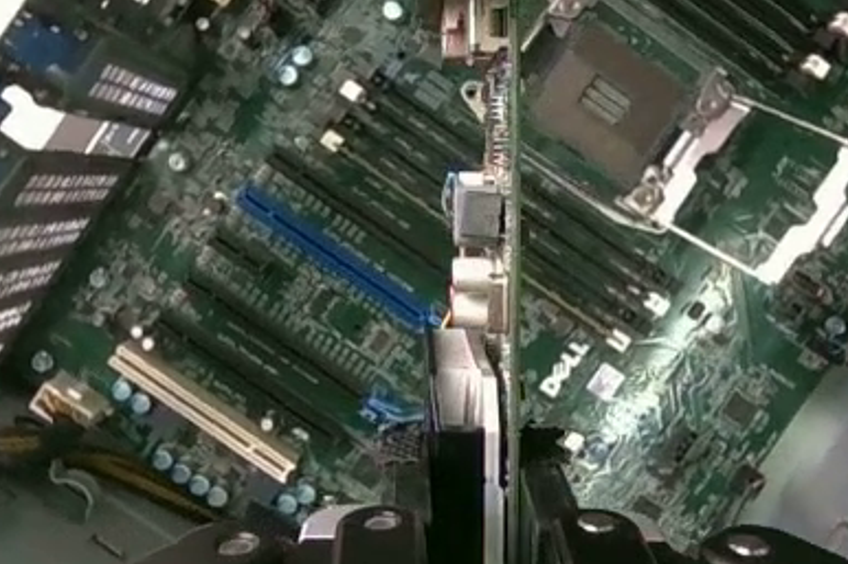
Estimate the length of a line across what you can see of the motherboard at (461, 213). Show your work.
Actual size ≈ 30.5 cm
Endpoints: (159, 1), (776, 436)
Apparent size = √((776 - 159)² + (436 - 1)²) = 755 px
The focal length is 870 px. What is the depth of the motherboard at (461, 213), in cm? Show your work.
Distance from the camera = focal length × actual size / apparent size = 870 × 30.5 / 755 = 35.1 cm
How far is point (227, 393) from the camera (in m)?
0.356
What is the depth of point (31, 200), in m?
0.275
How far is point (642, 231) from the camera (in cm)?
35.7
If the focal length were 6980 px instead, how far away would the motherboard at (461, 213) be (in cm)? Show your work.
Distance from the camera = focal length × actual size / apparent size = 6980 × 30.5 / 755 = 282.0 cm
